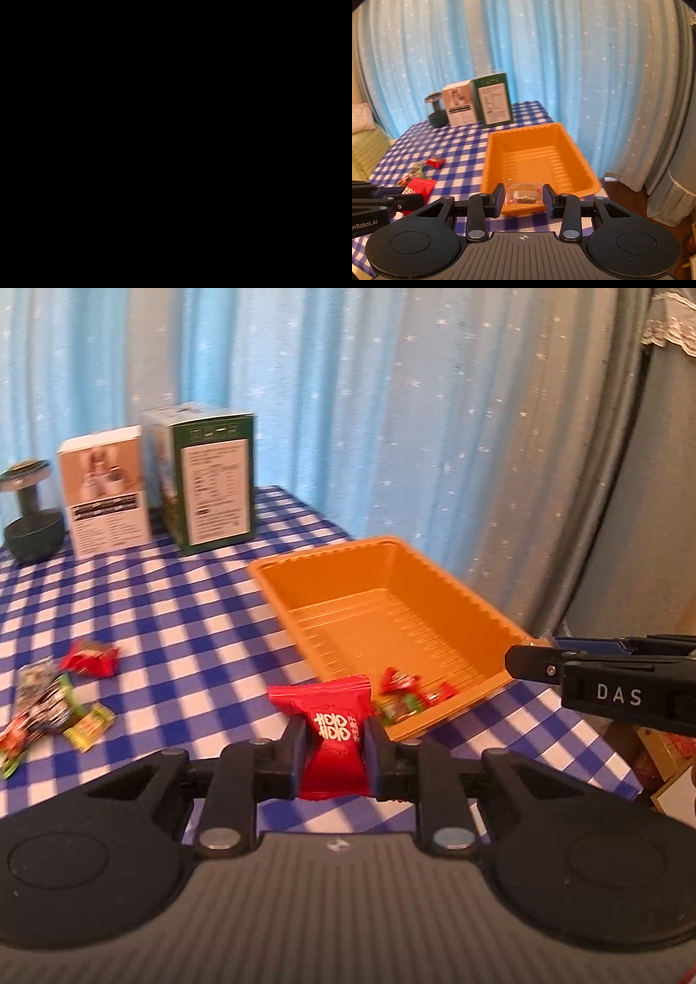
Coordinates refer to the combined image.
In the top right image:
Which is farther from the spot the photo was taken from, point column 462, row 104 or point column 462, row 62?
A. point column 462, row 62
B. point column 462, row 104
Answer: A
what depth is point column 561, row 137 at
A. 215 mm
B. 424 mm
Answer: B
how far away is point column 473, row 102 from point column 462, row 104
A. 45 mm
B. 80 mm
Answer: A
